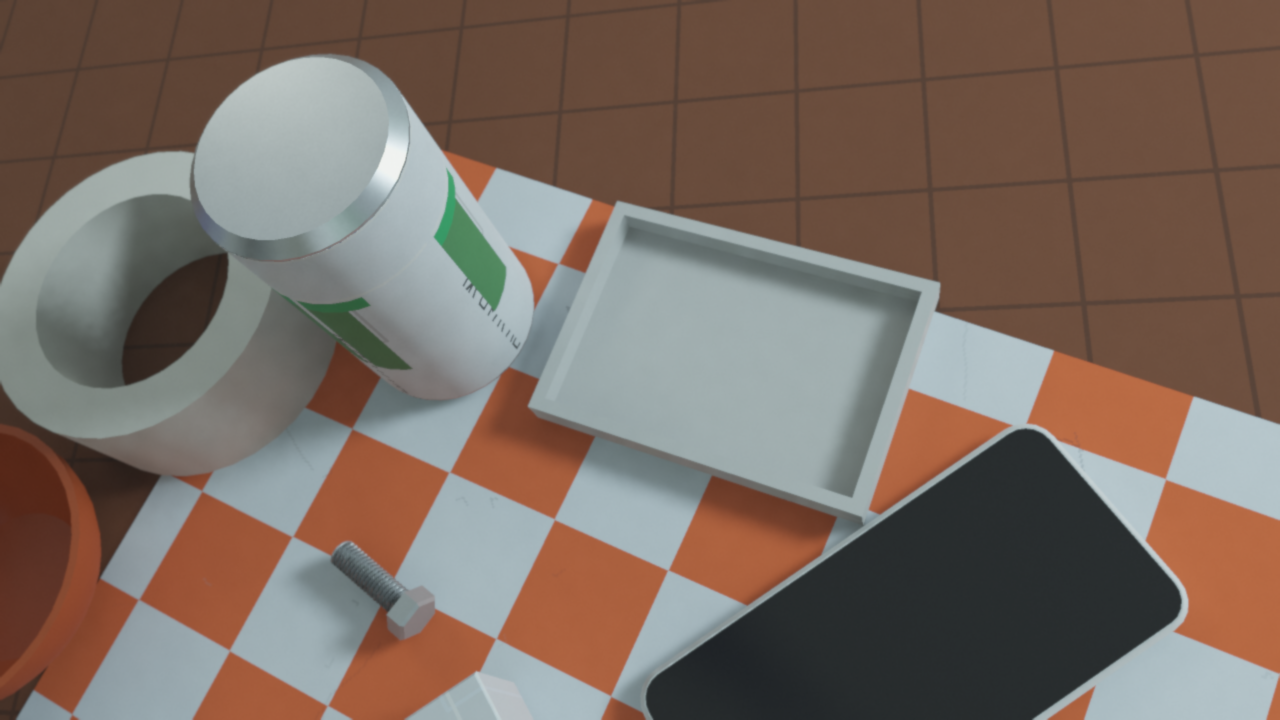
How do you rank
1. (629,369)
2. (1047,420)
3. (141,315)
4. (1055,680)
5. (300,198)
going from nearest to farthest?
(300,198) → (1055,680) → (1047,420) → (629,369) → (141,315)

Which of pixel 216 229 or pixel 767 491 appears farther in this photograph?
pixel 767 491

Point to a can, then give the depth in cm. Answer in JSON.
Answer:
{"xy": [362, 225], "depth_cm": 29.0}

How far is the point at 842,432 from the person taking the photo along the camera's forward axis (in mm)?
359

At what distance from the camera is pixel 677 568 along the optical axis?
1.173 feet

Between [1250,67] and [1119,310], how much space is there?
10.4cm

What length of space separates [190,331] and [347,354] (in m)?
0.072

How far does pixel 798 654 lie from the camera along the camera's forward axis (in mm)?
332

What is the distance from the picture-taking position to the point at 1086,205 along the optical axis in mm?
374

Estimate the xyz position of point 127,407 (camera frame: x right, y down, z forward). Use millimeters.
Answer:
(-173, 16, 369)

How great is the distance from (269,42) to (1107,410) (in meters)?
0.375

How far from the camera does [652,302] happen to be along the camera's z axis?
0.391 metres

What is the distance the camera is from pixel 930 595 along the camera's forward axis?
1.082ft

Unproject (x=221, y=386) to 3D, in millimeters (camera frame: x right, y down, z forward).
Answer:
(-141, 9, 368)

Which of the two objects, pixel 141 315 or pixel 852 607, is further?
pixel 141 315

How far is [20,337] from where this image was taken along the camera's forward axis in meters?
0.389

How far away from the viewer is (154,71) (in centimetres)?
49.1

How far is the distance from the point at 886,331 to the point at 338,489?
20.2 cm
